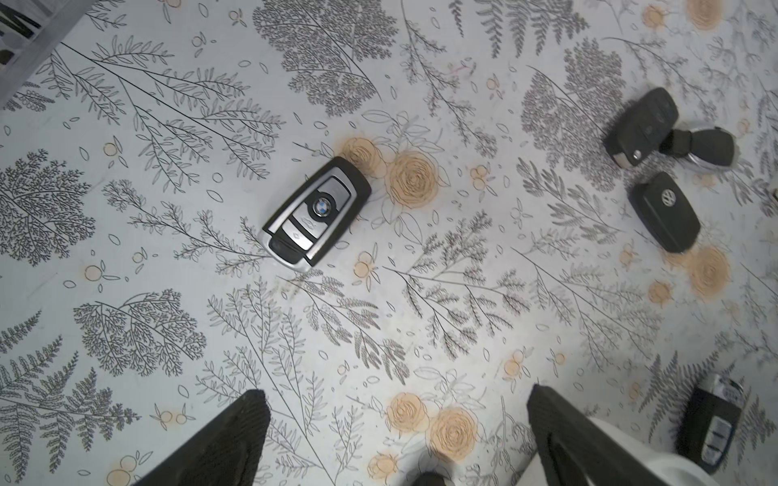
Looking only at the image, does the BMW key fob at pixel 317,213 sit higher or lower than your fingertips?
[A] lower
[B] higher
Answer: B
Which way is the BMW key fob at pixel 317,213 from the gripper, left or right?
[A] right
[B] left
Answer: B
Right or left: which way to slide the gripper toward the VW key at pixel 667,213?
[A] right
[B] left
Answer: A
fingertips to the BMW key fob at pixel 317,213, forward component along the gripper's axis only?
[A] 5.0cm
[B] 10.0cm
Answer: B
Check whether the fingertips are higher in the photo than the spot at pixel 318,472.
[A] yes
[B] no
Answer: A
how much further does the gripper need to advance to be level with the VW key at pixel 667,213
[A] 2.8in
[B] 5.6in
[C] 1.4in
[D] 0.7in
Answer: B
